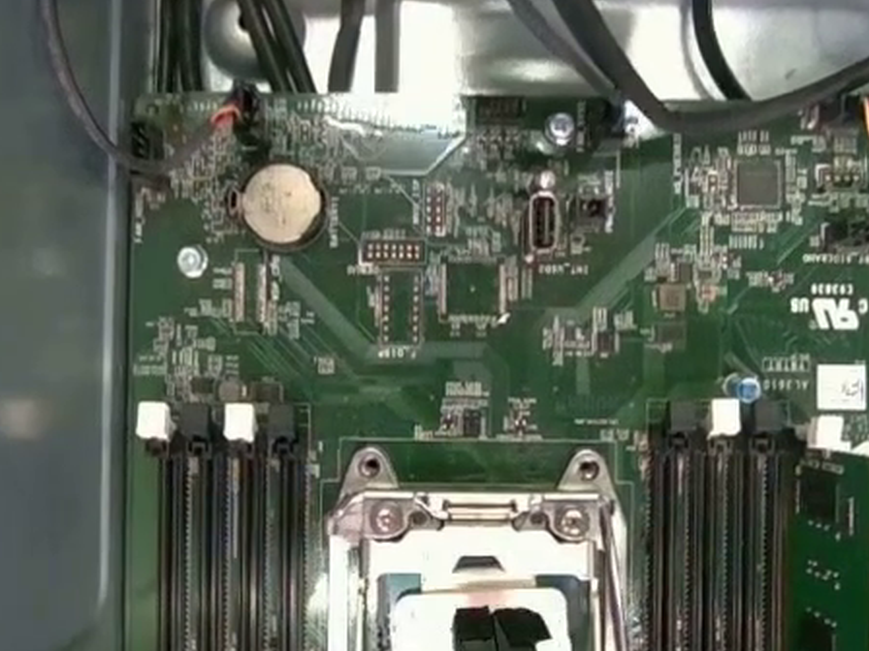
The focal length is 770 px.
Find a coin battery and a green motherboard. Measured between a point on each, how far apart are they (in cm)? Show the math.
Coin battery: pixel (284, 206), depth ≈ 19.3 cm
Green motherboard: pixel (472, 361), depth ≈ 19.9 cm
Difference in the image plane ≈ 6.1 cm
Depth difference = 19.9 - 19.3 = 0.6 cm
Straight-line distance = √(difference in the image plane² + depth difference²) = √(6.1² + 0.6²) = 6.1 cm
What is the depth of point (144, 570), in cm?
19.5
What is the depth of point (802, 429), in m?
0.19
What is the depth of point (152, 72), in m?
0.21
